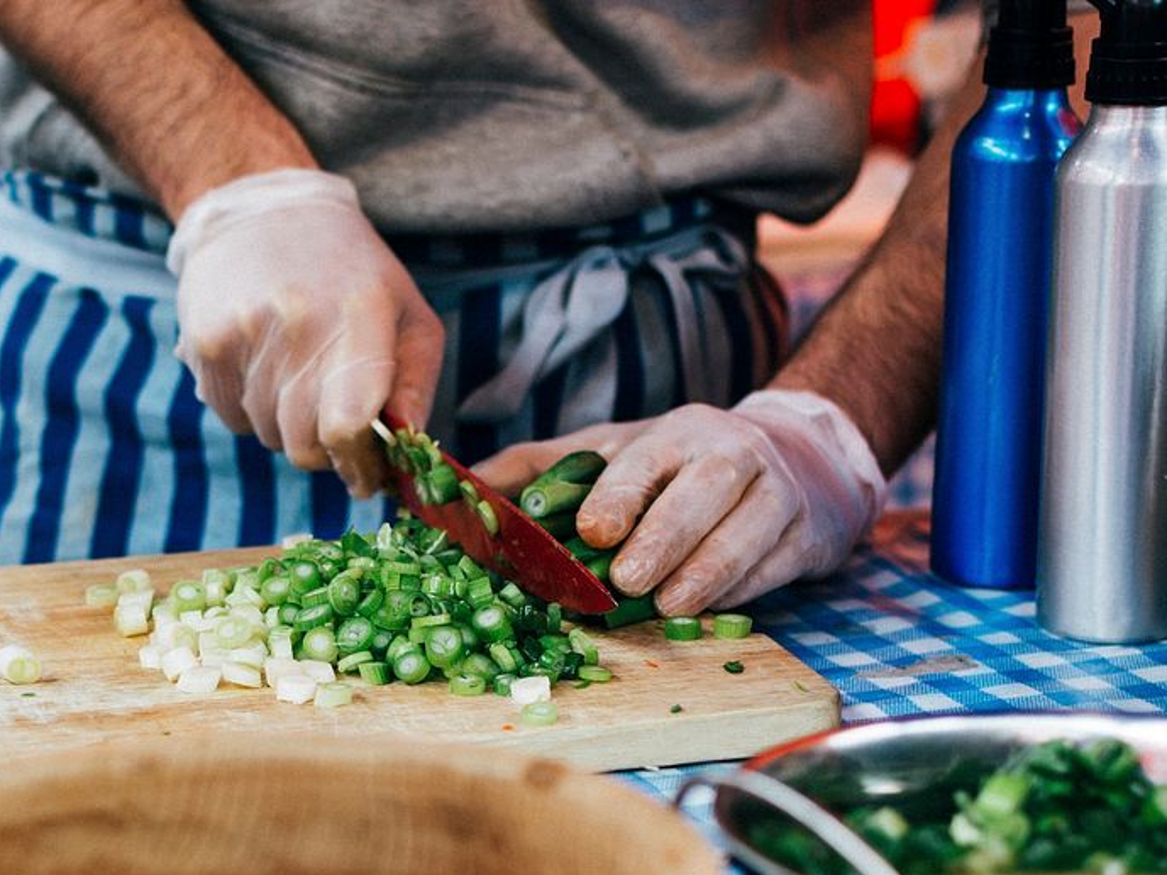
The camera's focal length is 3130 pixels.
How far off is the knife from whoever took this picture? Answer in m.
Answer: 1.30
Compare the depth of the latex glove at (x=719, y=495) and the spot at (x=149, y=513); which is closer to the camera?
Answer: latex glove at (x=719, y=495)
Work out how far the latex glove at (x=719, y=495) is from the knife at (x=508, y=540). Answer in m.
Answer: 0.10
